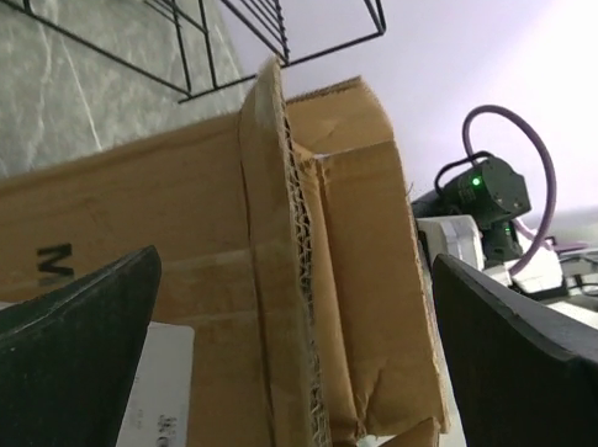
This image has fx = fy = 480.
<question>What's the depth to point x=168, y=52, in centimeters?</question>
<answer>57.6 cm.</answer>
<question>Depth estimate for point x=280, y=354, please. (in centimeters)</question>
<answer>16.0 cm.</answer>
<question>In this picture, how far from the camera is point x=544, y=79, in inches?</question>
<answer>30.9 in.</answer>
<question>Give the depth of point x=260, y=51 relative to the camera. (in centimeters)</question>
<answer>81.4 cm.</answer>
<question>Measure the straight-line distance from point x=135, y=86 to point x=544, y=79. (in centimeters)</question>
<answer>65.6 cm.</answer>
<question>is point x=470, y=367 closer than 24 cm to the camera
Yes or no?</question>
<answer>Yes.</answer>
